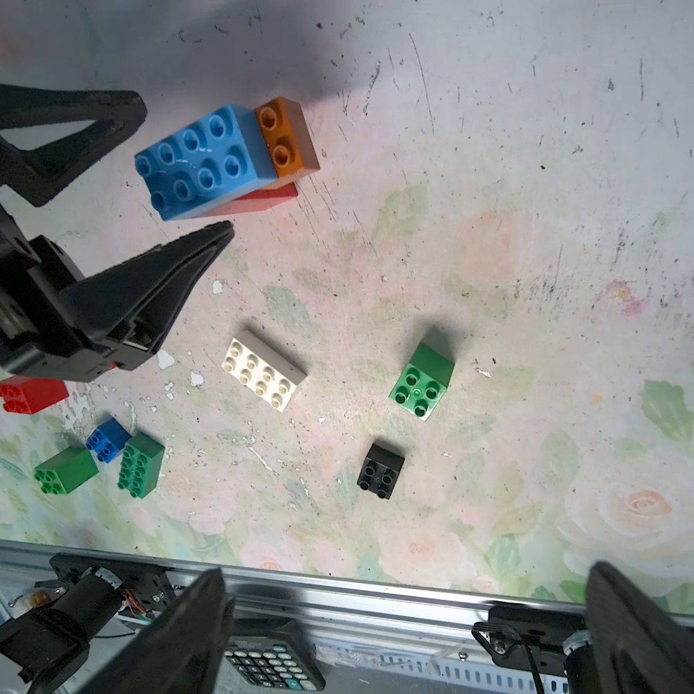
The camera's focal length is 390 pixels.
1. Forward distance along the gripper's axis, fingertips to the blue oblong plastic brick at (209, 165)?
roughly 0.148 meters
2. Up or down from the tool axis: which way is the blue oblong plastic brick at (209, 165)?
up
